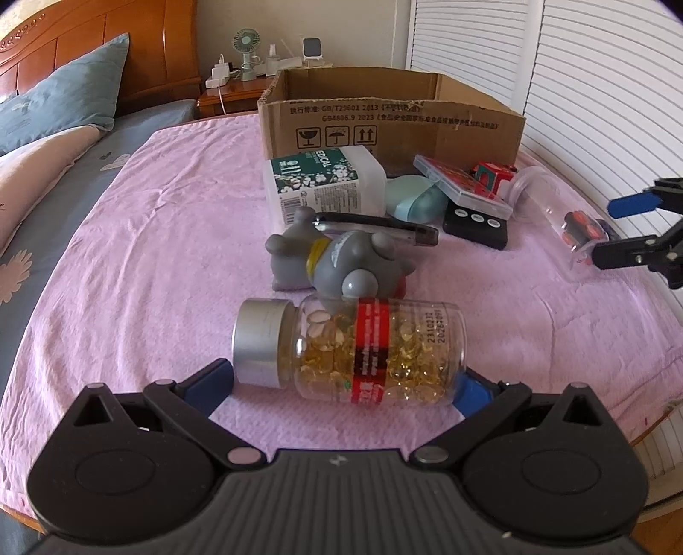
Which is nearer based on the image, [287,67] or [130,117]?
[130,117]

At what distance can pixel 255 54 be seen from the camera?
968 millimetres

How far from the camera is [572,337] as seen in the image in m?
0.16

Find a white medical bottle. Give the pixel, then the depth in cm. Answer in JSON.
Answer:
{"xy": [325, 184], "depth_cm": 19.8}

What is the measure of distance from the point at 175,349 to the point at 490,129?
30.5 cm

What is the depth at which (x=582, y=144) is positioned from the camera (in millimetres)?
409

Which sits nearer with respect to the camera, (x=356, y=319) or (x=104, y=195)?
(x=356, y=319)

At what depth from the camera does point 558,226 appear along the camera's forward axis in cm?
22.1

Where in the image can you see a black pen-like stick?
[380, 226]

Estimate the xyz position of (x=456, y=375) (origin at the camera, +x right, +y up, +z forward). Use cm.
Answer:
(4.5, -3.4, 11.3)

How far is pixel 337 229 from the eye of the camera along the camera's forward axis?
0.18 m

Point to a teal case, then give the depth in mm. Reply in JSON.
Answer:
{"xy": [410, 201], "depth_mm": 220}

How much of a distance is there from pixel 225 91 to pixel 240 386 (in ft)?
3.21

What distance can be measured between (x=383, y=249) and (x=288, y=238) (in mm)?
48

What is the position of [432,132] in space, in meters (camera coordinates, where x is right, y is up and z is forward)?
(0.083, 0.135, 0.247)

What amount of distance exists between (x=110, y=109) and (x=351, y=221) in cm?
100.1

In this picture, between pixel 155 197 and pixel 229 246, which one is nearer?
pixel 229 246

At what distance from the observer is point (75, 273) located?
196mm

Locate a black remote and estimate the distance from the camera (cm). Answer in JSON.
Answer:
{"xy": [476, 222], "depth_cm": 22.1}

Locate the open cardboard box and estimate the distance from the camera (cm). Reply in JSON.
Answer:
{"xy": [384, 124], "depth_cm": 24.0}

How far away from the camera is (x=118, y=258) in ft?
0.68

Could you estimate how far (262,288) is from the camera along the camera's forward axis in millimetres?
188
